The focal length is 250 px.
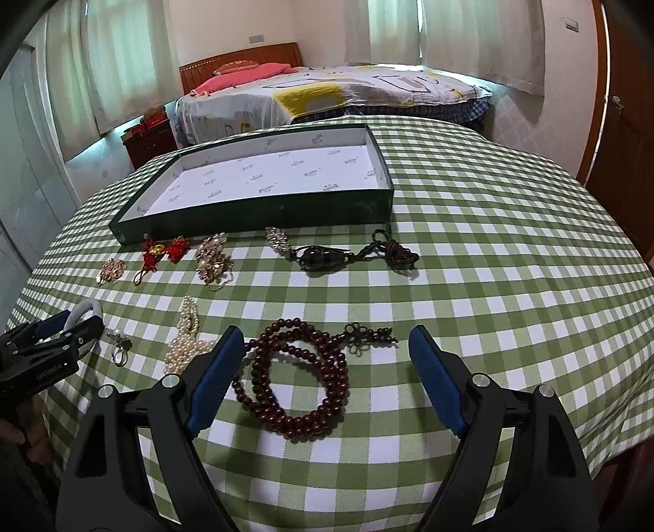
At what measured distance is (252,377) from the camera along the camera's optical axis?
135mm

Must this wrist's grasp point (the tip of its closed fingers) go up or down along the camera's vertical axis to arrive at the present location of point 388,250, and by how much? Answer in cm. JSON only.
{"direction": "up", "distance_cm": 4.7}

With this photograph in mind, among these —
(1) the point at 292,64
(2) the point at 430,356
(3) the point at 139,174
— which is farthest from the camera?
(1) the point at 292,64

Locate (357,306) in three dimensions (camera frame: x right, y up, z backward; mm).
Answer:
(20, -28, -165)

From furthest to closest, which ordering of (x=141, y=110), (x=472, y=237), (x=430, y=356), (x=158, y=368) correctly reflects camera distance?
(x=141, y=110) > (x=472, y=237) > (x=158, y=368) > (x=430, y=356)

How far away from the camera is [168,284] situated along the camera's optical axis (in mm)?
194

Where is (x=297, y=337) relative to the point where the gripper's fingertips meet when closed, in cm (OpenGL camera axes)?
(-1.9, -0.8, -2.1)

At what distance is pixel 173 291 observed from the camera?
0.187 m

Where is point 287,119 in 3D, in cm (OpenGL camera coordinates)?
(-10.2, 37.3, -57.0)

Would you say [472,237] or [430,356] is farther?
[472,237]

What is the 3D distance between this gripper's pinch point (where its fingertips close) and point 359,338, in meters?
0.027

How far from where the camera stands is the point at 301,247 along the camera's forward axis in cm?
20.8

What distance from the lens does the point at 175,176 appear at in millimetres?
362

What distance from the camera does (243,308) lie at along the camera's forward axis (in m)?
0.171

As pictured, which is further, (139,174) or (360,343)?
(139,174)

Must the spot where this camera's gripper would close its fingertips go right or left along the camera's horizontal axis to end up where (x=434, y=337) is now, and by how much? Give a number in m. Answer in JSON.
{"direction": "right", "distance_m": 0.065}

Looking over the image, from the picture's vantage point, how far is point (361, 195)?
199mm

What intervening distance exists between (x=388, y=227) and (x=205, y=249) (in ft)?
0.514

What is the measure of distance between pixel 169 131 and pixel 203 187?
2.054m

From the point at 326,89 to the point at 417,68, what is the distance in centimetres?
136.6

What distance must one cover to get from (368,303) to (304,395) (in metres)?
0.074

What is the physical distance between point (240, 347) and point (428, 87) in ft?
4.248

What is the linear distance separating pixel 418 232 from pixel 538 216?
0.176m

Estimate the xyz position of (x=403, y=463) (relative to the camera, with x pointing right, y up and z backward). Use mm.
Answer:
(37, -97, -90)

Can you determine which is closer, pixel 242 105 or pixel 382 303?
pixel 382 303

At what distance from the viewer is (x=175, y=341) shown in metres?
0.134

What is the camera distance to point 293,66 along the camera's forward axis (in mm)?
2210
